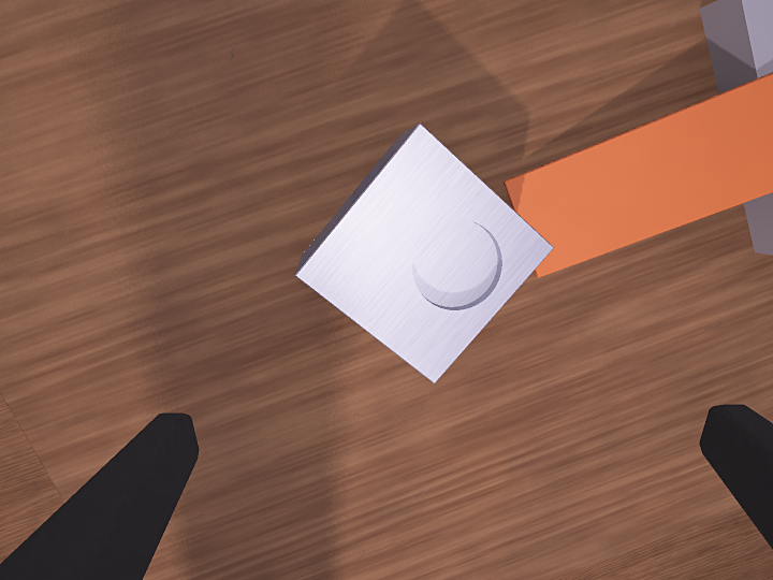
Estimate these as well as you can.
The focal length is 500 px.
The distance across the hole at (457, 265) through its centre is 3.9 cm.
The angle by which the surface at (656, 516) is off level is 0°.
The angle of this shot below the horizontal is 76°.
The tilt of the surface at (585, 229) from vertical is 78°.
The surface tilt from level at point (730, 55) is 90°.
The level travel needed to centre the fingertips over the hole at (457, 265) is 3.4 cm.
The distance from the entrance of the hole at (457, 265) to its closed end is 0.6 cm.
